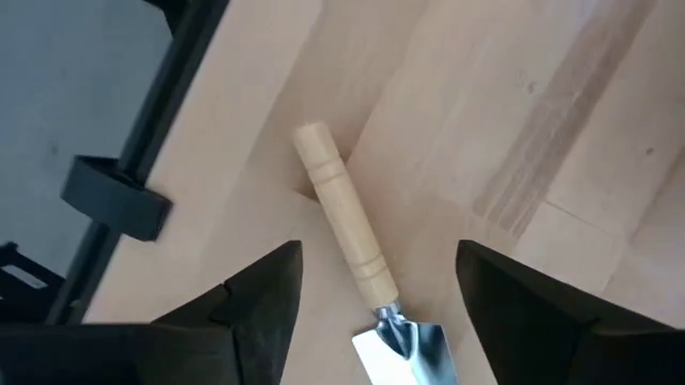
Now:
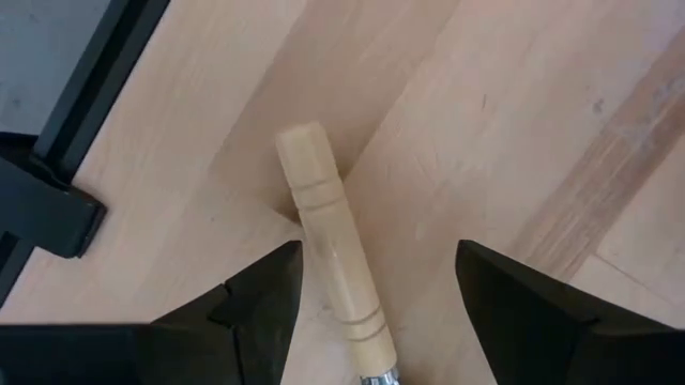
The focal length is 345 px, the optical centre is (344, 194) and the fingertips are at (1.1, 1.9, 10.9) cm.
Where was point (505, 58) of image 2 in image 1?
[456, 58]
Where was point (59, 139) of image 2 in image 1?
[133, 157]
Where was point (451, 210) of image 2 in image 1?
[429, 177]
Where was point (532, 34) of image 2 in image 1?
[474, 38]
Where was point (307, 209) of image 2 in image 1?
[320, 182]
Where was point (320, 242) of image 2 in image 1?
[331, 205]
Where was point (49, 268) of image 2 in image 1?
[132, 251]
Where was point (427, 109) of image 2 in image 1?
[403, 103]
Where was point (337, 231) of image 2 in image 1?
[343, 196]
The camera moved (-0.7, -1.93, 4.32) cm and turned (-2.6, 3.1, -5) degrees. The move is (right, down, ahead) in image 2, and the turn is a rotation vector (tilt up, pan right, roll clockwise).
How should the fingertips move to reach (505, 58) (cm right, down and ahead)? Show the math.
Same point in image 1: (456, 58)
Lens distortion: small
Corrected for the turn = (456, 58) rotated by (2.6, -3.1, 5) degrees = (450, 52)
Disparity in x = 450 − 505 = -55 px
Pixels from centre = 450 − 344 = 106 px
Depth = (focal length × move right − pixels from centre × move ahead) / disparity = (345 × (-0.7) − 106 × 4.32) / (-55) = (-241.5 − 457.92) / (-55) = -699.42 / (-55) = 12.7 cm
Right of the camera = (x − centre x) × depth / focal length = (505 − 344) × 12.7 / 345 = 5.9 cm
Down from the camera = (y − centre y) × depth / focal length = (58 − 194) × 12.7 / 345 = -5.0 cm
From the fingertips = (right, down, depth) − fingertips = (5.9, -5.0, 12.7) − (1.1, 1.9, 10.9) = (4.8, -6.9, 1.8) cm
Would closing now pinch that exact spot? no
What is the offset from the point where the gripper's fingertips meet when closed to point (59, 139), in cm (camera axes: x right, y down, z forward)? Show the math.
Same point in image 1: (133, 157)
Lens distortion: small
Corrected for the turn = (133, 157) rotated by (2.6, -3.1, 5) degrees = (110, 120)
Disparity in x = 110 − 59 = 51 px
Pixels from centre = 110 − 344 = -234 px
Depth = (focal length × move right − pixels from centre × move ahead) / disparity = (345 × (-0.7) − (-234) × 4.32) / 51 = (-241.5 − (-1010.88)) / 51 = 769.38 / 51 = 15.1 cm
Right of the camera = (x − centre x) × depth / focal length = (59 − 344) × 15.1 / 345 = -12.5 cm
Down from the camera = (y − centre y) × depth / focal length = (139 − 194) × 15.1 / 345 = -2.4 cm
From the fingertips = (right, down, depth) − fingertips = (-12.5, -2.4, 15.1) − (1.1, 1.9, 10.9) = (-13.6, -4.3, 4.2) cm
Would closing now pinch that exact spot? no
